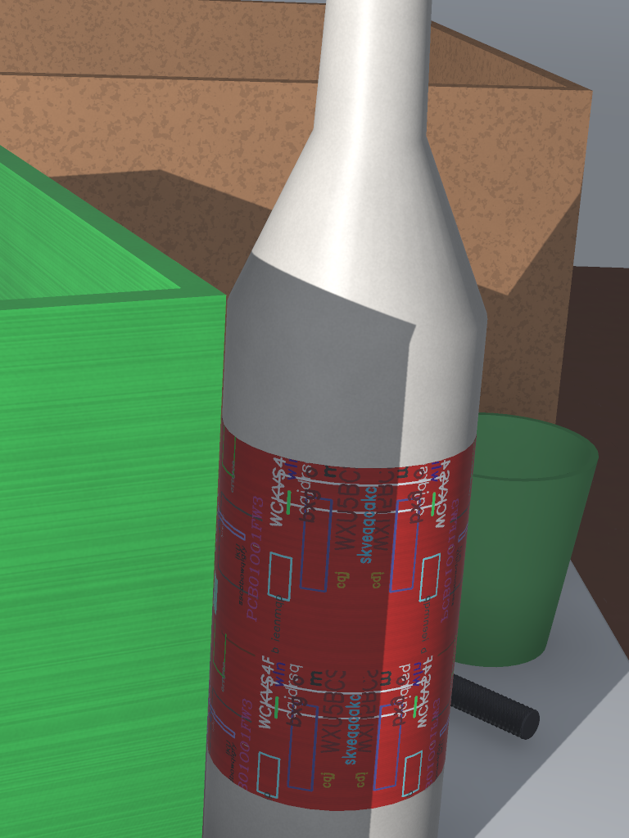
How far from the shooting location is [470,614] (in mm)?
693

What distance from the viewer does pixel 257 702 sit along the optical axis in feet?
1.694

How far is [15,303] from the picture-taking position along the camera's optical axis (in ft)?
1.204

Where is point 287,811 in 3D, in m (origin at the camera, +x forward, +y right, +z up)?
(0.522, -0.008, -0.118)

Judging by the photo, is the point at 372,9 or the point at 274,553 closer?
the point at 372,9

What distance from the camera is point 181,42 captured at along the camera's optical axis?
3.167ft

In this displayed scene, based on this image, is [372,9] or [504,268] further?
[504,268]

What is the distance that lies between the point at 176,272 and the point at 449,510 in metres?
0.140

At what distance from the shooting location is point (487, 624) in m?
0.694

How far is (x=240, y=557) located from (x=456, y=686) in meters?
0.177

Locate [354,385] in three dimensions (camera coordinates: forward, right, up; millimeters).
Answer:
(476, 11, 9)

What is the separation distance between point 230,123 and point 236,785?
0.279m

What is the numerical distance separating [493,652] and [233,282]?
0.184 meters

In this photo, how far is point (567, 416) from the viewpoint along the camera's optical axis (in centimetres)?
395.5

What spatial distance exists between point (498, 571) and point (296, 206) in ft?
0.801

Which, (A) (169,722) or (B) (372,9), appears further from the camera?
(B) (372,9)

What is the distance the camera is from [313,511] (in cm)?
49.0

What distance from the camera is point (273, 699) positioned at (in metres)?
0.513

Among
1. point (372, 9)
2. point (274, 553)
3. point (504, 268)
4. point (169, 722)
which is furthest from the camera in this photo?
point (504, 268)

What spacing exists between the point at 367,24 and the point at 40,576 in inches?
7.06

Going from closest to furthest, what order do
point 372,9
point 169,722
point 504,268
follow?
point 169,722 < point 372,9 < point 504,268

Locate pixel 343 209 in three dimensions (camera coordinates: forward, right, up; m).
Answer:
(0.475, 0.008, 0.057)

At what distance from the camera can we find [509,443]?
2.419 feet
